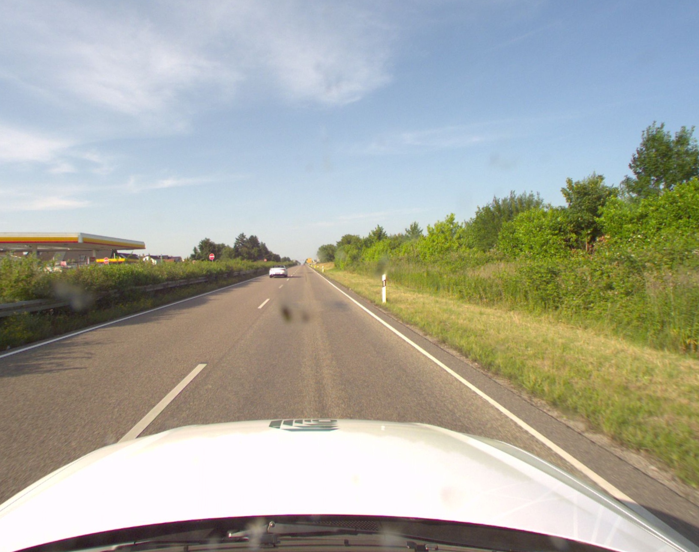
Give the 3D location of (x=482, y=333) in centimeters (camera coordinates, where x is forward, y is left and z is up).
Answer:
(915, -270, -118)

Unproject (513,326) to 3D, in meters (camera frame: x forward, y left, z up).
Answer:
(10.54, -3.82, -1.17)

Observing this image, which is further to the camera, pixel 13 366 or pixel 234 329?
pixel 234 329

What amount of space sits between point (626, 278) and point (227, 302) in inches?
516

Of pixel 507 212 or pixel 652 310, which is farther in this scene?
pixel 507 212

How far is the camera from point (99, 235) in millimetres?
45718

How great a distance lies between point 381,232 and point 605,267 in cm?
4550

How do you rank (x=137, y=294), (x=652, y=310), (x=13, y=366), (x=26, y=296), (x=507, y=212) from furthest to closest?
(x=507, y=212), (x=137, y=294), (x=652, y=310), (x=26, y=296), (x=13, y=366)

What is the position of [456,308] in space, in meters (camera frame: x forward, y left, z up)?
(13.68, -3.26, -1.00)

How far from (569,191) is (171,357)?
29090 mm

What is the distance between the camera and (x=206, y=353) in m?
6.97

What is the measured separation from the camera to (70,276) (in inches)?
417

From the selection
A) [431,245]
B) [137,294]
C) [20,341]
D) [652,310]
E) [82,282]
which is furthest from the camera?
[431,245]

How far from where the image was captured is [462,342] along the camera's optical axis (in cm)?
792

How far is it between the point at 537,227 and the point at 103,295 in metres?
27.2

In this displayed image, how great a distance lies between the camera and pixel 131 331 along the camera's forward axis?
9101 millimetres

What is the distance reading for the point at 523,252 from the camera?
30934 mm

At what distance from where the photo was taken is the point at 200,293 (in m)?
21.7

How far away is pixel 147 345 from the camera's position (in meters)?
7.58

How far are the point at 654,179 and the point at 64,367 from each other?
2869 cm

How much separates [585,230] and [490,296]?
55.2ft

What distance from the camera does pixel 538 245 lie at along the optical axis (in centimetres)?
2936

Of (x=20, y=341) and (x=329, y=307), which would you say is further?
(x=329, y=307)
